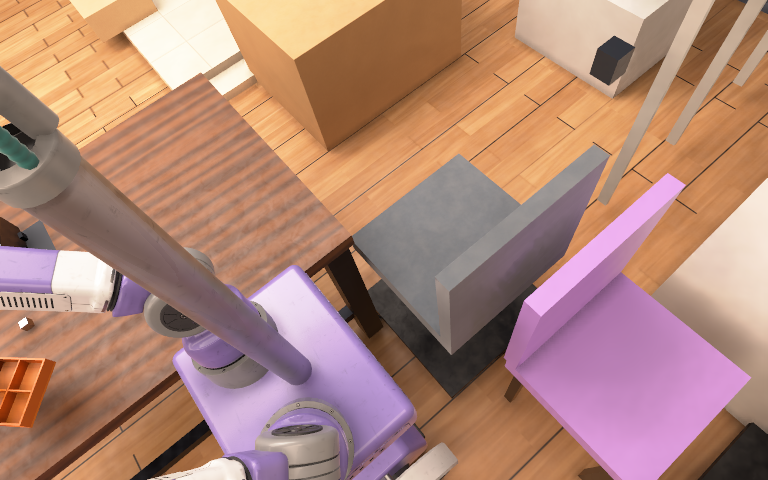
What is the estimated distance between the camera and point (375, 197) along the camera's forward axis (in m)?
2.12

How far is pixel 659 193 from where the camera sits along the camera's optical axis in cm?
93.6

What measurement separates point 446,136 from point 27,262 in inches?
71.45

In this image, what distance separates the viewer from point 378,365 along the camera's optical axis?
0.85m

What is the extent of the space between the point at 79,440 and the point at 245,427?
0.47 m

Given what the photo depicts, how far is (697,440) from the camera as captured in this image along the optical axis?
5.030 feet

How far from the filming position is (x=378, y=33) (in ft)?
6.48

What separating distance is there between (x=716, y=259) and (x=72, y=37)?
11.444 feet

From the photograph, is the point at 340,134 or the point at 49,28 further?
the point at 49,28

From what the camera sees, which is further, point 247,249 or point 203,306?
point 247,249

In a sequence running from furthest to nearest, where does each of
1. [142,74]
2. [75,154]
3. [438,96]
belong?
[142,74] → [438,96] → [75,154]

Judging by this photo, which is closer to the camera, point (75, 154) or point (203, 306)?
point (75, 154)

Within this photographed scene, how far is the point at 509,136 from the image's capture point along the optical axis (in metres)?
2.18

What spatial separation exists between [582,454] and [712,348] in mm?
589

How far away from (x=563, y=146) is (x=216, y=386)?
5.856ft

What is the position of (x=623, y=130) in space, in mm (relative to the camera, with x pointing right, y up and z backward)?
(1048, 479, -2110)

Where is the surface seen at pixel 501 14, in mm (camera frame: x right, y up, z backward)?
(620, 1191, -2547)

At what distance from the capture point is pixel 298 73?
1852mm

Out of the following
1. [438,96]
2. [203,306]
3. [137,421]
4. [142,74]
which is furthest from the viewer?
[142,74]

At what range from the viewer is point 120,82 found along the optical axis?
269.7 centimetres

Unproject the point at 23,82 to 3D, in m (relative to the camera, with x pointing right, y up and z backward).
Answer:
(-2.100, 0.918, -2.810)

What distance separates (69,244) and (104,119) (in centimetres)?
159.4

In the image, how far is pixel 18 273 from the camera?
65.1 cm
